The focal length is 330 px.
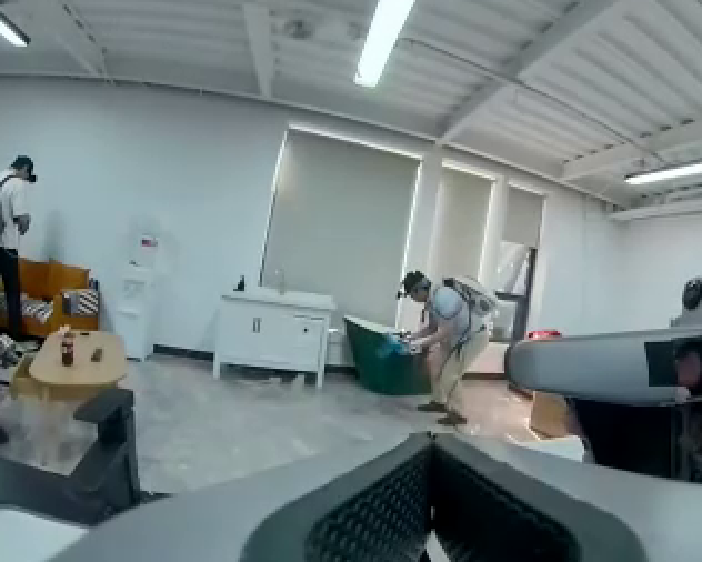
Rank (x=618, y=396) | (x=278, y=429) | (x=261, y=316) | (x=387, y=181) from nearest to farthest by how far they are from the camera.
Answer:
(x=618, y=396) < (x=278, y=429) < (x=261, y=316) < (x=387, y=181)

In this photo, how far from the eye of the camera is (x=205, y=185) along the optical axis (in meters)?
3.361

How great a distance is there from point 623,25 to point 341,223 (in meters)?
3.069

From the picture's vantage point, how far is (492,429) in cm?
250.6

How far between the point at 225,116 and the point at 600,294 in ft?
18.008

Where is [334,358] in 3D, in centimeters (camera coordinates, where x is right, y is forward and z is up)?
(-19.3, 365.1, -84.3)

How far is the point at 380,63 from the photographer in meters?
2.078

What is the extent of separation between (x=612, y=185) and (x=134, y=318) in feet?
19.714

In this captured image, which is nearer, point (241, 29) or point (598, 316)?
point (241, 29)

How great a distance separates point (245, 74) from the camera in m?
3.140

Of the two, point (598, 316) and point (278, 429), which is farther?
point (598, 316)

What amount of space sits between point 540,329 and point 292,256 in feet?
10.955

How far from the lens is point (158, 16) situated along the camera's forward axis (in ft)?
7.472

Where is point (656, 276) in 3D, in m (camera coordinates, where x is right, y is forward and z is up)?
(4.182, 3.451, 0.048)

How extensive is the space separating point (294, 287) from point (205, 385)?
1.321 meters

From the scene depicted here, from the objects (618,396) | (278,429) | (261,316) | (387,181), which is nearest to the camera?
(618,396)

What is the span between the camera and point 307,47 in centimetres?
255.5

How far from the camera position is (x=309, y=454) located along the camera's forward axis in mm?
1988

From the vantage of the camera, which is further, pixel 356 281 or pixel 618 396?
pixel 356 281

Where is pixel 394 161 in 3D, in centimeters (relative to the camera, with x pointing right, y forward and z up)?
(46.5, 371.4, 138.4)

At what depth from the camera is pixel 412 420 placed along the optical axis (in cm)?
259.6

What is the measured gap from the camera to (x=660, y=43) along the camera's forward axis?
50.95 inches

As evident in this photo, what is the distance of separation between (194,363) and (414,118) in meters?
3.398
